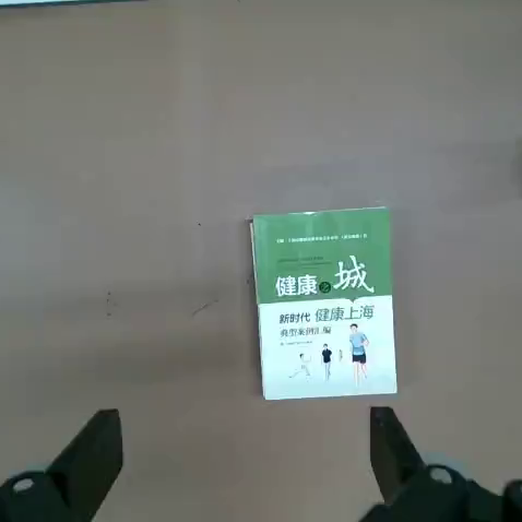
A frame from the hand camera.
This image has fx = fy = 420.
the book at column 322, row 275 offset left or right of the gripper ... Right: 7 centimeters
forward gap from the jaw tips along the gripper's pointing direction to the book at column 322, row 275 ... 39 centimeters
